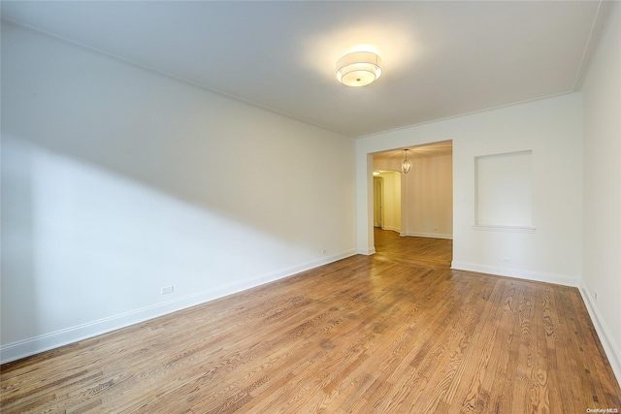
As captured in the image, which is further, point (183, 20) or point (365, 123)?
point (365, 123)

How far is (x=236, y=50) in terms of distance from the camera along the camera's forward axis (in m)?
2.52

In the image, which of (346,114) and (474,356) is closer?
(474,356)

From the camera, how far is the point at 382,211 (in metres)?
11.5

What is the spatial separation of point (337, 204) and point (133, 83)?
3.93 m

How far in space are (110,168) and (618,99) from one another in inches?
175

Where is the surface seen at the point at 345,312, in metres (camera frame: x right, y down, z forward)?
(0.41, 1.22, 2.91)

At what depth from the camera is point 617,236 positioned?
190cm

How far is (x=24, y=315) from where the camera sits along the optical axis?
216 cm

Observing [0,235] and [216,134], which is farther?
[216,134]

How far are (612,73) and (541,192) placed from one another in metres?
2.19

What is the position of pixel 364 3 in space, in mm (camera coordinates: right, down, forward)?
(412, -1559, 1927)

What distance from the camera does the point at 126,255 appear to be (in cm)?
267

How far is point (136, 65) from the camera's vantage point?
275 centimetres

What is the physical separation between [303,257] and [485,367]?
313 centimetres

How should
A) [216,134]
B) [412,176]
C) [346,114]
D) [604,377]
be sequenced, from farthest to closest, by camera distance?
[412,176], [346,114], [216,134], [604,377]

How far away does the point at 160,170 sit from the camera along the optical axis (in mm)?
2912

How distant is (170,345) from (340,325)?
1.63m

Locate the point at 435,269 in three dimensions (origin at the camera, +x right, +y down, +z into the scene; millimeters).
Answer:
(2287, 1139, 4621)

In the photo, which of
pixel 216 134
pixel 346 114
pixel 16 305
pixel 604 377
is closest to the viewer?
pixel 604 377

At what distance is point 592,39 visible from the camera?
2340mm

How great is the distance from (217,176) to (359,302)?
8.17ft

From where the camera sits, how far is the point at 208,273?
3.31 metres
